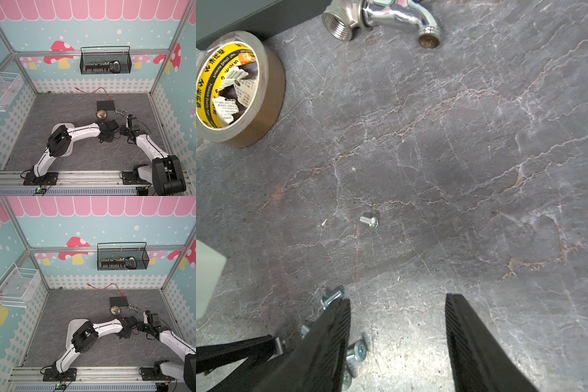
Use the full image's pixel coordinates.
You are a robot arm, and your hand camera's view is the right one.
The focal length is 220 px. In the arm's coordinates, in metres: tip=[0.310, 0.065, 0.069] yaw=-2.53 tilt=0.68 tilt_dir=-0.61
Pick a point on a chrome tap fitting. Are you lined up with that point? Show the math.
Chrome tap fitting: at (383, 16)
Spot straight below the gripper: (422, 282)
Error right in the picture ≈ -0.024 m
Error up in the picture ≈ 0.184 m
Picture right, in the arm's axes = (cos(yaw), sin(yaw)) = (cos(-2.53), sin(-2.53)) = (-0.819, -0.574)
Picture up, in the arm's axes = (-sin(yaw), cos(yaw)) = (0.574, -0.819)
Move = error right × picture right + error up × picture up = -0.024 × (-0.819, -0.574) + 0.184 × (0.574, -0.819) = (0.125, -0.137) m
Target = tip + move = (0.310, 0.065) + (0.125, -0.137) = (0.435, -0.072) m
Distance to move = √(0.125² + (-0.137)²) = 0.185 m
Lined up (within 0.02 m)? 0.185 ≥ 0.02, so no
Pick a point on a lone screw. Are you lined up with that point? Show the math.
Lone screw: at (369, 221)
Spot straight below the gripper: (422, 282)
Error right in the picture ≈ -0.039 m
Error up in the picture ≈ 0.038 m
Picture right, in the arm's axes = (cos(yaw), sin(yaw)) = (cos(-2.53), sin(-2.53)) = (-0.819, -0.574)
Picture up, in the arm's axes = (-sin(yaw), cos(yaw)) = (0.574, -0.819)
Move = error right × picture right + error up × picture up = -0.039 × (-0.819, -0.574) + 0.038 × (0.574, -0.819) = (0.054, -0.009) m
Target = tip + move = (0.310, 0.065) + (0.054, -0.009) = (0.364, 0.056) m
Distance to move = √(0.054² + (-0.009)²) = 0.055 m
Lined up (within 0.02 m)? 0.055 ≥ 0.02, so no
